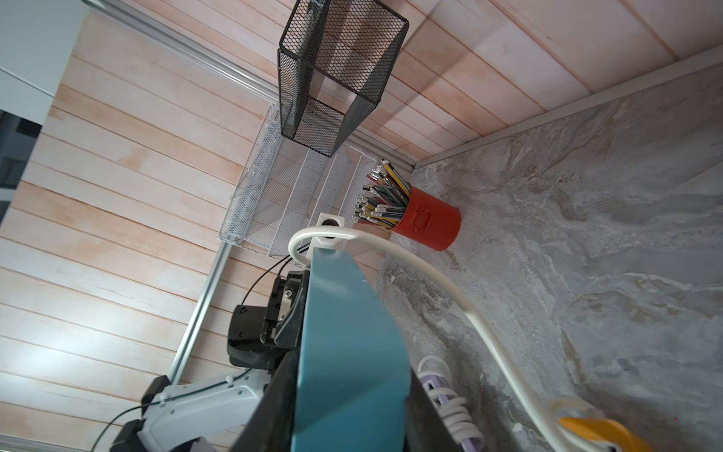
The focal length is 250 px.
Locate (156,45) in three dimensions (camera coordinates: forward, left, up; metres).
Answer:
(0.659, 0.497, 0.433)

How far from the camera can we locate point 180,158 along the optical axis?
68.3 cm

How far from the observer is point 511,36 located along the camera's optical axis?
0.338m

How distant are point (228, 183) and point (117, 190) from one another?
10.56 inches

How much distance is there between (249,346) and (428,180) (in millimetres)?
540

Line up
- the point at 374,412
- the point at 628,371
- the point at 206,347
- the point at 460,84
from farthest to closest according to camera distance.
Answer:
1. the point at 206,347
2. the point at 460,84
3. the point at 628,371
4. the point at 374,412

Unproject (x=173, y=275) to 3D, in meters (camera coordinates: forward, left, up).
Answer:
(0.692, 0.474, -0.133)

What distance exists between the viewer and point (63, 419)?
65.0 centimetres

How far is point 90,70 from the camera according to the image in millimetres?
632

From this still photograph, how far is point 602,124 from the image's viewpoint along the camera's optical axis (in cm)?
29.9

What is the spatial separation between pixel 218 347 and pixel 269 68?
71.8 cm

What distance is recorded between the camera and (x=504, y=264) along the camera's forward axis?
0.363 metres

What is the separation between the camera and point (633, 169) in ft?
0.843

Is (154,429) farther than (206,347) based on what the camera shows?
No

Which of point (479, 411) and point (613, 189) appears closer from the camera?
point (613, 189)

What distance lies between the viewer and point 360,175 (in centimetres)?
73.1

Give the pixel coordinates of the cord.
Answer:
(430, 273)

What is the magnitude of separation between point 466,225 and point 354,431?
1.487ft
